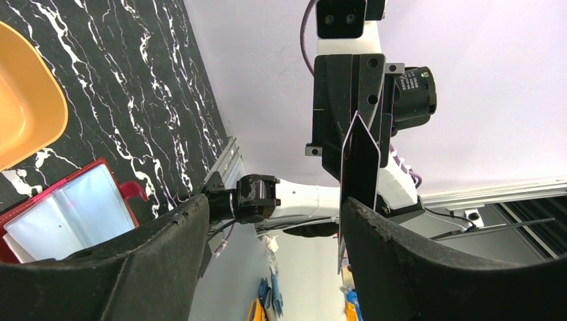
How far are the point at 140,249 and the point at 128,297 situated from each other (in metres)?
0.012

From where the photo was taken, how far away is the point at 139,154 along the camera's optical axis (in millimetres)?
419

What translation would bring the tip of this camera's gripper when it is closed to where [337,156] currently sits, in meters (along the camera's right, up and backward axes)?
(0.055, 0.024, -0.104)

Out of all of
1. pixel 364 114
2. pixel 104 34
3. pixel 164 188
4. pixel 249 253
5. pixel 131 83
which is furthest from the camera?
pixel 249 253

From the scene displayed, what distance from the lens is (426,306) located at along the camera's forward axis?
0.063m

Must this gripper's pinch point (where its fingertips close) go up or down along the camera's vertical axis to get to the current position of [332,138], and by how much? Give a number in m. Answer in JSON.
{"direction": "up", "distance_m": 0.040}

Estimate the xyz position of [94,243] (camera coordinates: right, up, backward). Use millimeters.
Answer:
(-197, -86, -306)

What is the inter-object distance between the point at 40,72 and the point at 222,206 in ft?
1.193

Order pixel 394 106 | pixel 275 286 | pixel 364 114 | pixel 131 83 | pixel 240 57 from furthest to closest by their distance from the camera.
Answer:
1. pixel 275 286
2. pixel 240 57
3. pixel 131 83
4. pixel 394 106
5. pixel 364 114

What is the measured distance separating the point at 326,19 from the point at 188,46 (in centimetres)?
48.1

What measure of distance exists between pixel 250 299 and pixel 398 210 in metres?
0.464

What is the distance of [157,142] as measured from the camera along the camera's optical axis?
0.467 m

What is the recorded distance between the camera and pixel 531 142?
75.1 centimetres

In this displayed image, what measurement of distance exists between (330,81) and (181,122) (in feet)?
1.279

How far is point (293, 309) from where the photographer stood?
2.718m

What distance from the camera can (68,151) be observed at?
305 mm

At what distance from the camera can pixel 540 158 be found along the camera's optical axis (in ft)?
2.523

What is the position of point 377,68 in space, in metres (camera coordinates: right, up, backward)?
(0.082, 0.079, -0.238)

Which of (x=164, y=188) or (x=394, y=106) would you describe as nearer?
(x=394, y=106)

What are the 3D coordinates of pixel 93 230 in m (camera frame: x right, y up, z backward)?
(-0.199, -0.072, -0.309)

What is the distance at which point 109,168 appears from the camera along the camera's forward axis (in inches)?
13.84

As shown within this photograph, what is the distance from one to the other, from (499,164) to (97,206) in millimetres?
944

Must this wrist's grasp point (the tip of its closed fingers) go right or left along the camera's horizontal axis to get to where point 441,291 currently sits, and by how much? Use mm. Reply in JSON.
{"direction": "right", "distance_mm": 35}

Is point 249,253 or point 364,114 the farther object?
point 249,253

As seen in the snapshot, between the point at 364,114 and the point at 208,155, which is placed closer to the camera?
the point at 364,114

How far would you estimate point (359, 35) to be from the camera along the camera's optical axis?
0.255 m

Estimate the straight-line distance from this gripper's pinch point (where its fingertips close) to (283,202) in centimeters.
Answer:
39.7
